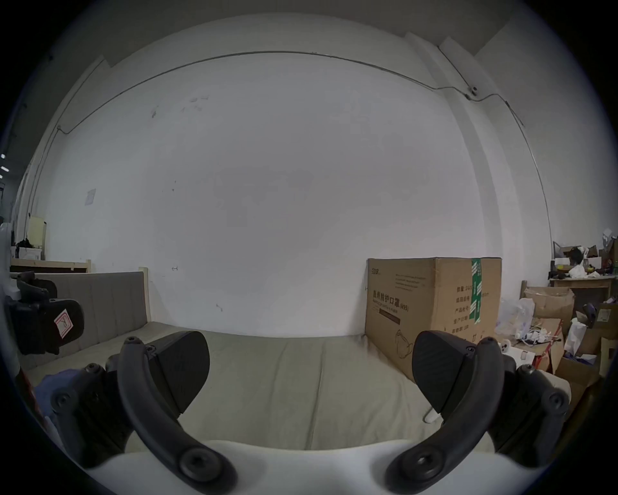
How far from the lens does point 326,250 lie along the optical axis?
111.7 centimetres

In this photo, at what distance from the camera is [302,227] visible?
1.113 m

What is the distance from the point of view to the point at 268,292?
1.065 metres

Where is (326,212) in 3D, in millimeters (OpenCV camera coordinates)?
(111, -219, 1130)

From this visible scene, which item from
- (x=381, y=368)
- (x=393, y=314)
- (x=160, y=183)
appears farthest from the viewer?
(x=160, y=183)

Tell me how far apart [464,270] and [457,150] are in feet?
4.990

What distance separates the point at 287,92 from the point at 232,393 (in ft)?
6.362

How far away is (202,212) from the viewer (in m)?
1.059

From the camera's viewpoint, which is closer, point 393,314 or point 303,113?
point 393,314

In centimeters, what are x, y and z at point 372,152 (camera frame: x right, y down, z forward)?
(46.9, -69.7, 117.3)

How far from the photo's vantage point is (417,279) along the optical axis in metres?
0.632

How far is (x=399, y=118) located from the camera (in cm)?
119.9

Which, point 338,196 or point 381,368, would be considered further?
point 338,196

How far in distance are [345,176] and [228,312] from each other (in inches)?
45.86

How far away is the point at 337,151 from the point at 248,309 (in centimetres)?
120.1

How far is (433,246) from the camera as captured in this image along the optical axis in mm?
1164

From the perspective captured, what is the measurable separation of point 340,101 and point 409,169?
79.8cm

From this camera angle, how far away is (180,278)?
1011 millimetres

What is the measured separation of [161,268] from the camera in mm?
999

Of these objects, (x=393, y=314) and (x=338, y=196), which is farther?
(x=338, y=196)

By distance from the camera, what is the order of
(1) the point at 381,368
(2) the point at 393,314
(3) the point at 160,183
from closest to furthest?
(1) the point at 381,368 < (2) the point at 393,314 < (3) the point at 160,183

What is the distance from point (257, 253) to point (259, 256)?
19mm

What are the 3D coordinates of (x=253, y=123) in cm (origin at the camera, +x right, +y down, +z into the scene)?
(-41.7, -92.6, 112.7)
